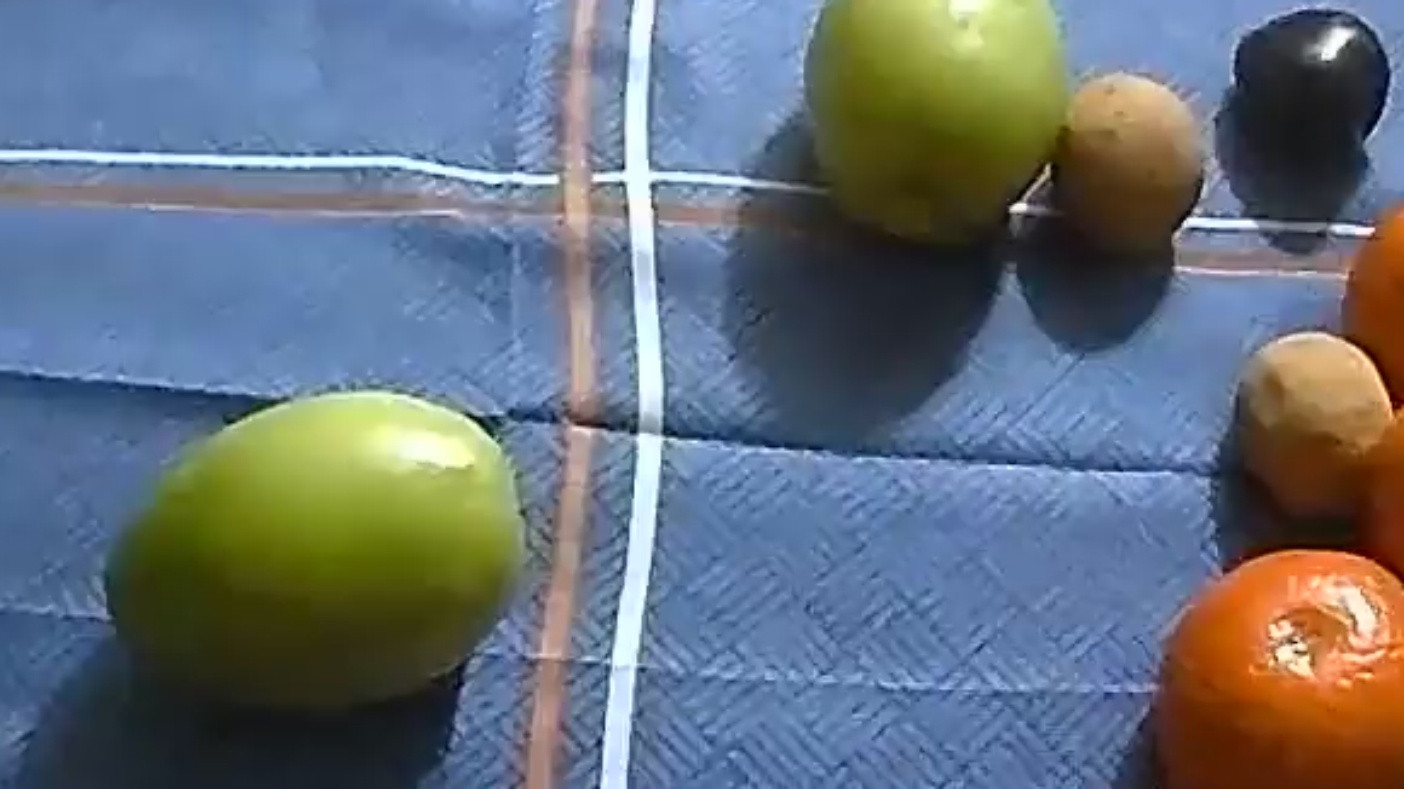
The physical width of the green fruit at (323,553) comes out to 5.0 cm.
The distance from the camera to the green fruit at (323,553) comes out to 17.0 cm.
